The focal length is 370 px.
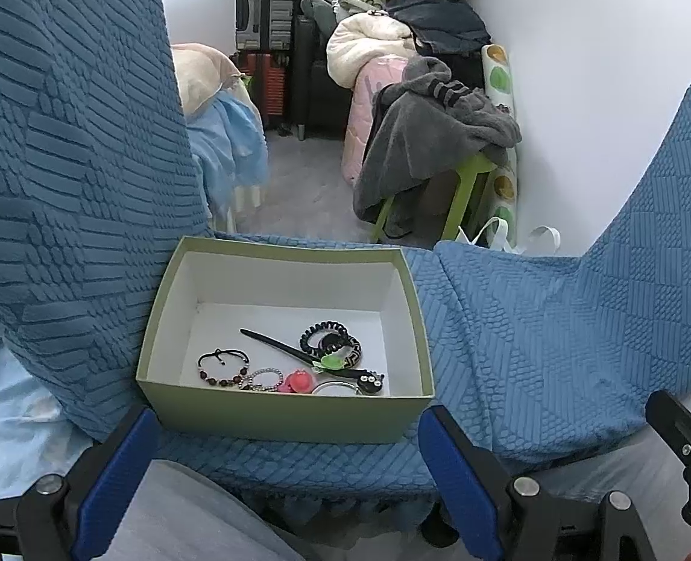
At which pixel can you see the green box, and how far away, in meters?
(286, 416), 0.293 meters

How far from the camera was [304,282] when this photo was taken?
0.427 meters

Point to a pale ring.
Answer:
(334,389)

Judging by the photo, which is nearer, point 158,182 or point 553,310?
point 158,182

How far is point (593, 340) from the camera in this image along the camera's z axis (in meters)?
0.544

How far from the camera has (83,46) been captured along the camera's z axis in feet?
0.588

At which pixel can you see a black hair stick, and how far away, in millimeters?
(269,341), 418 millimeters

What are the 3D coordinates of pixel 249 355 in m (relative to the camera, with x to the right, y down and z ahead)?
(-0.108, 0.085, 0.406)

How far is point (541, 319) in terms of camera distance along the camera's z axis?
1.779 feet

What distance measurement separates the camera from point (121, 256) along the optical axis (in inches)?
10.27

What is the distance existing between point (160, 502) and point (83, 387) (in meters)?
0.095

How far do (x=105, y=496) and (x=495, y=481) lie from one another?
93 mm

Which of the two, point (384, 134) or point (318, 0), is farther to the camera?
point (318, 0)

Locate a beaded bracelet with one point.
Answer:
(222, 368)

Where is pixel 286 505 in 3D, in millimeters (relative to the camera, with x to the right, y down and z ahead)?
(-60, 258, 367)

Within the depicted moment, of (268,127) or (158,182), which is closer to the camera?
(158,182)

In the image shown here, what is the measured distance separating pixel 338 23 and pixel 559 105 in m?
0.990

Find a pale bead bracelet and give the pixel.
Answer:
[266,377]

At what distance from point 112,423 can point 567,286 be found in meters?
0.735

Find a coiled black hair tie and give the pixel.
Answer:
(325, 334)

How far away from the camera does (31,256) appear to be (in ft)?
0.489

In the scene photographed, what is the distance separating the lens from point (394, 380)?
0.395 m

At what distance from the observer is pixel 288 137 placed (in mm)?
1757
